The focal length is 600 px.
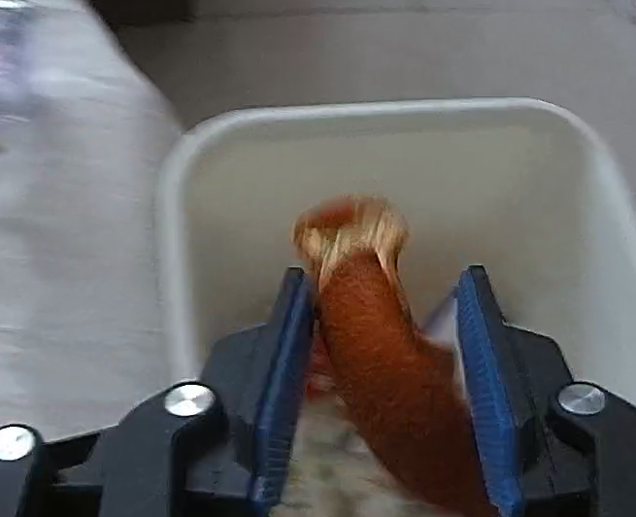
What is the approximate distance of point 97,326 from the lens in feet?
0.72

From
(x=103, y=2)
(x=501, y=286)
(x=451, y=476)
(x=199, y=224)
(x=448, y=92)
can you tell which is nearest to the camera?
(x=451, y=476)

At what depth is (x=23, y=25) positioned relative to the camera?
0.783 ft

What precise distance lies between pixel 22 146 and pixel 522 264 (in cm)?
29.1

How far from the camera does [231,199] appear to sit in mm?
272

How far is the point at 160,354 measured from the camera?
0.724ft

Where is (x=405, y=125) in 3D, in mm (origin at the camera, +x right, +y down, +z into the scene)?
(42, -63, 280)

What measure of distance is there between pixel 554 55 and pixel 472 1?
129 millimetres

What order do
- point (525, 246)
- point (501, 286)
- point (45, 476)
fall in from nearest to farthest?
1. point (45, 476)
2. point (525, 246)
3. point (501, 286)

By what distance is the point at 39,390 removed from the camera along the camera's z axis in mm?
206

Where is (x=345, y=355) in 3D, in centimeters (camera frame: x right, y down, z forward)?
(0.5, 1.8, 11.1)

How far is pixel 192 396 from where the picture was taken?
0.09 m

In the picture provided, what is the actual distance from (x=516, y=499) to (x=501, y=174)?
27.7cm

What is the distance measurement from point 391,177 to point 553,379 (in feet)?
0.75

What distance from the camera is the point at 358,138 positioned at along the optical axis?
0.915 feet

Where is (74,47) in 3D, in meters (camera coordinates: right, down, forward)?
(-0.130, -0.103, 0.280)

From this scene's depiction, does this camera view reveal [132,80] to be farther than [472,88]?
No

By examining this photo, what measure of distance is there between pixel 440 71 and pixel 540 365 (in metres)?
0.60

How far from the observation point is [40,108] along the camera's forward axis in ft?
0.82

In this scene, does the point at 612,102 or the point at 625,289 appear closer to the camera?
the point at 625,289

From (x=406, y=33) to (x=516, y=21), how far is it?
0.16 metres

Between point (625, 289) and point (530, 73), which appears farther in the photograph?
point (530, 73)

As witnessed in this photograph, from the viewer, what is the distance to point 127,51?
585 millimetres
